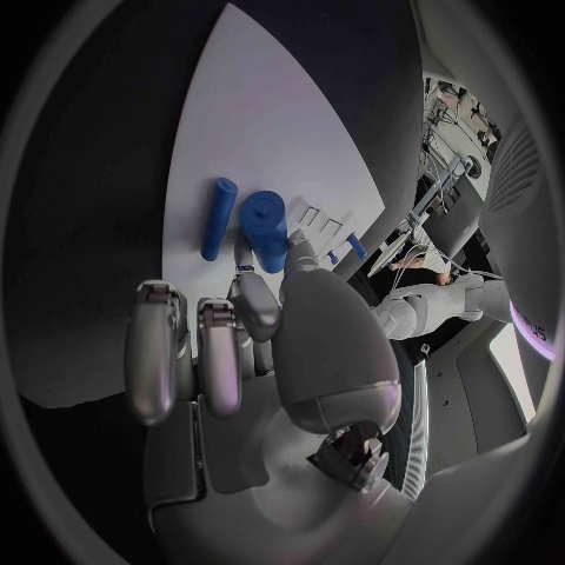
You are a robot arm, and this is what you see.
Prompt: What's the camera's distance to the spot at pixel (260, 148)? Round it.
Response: 0.09m.

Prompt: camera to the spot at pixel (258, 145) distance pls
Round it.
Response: 0.09m.

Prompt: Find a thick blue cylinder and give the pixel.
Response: (265, 227)

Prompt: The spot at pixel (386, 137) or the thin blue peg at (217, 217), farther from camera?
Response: The spot at pixel (386, 137).

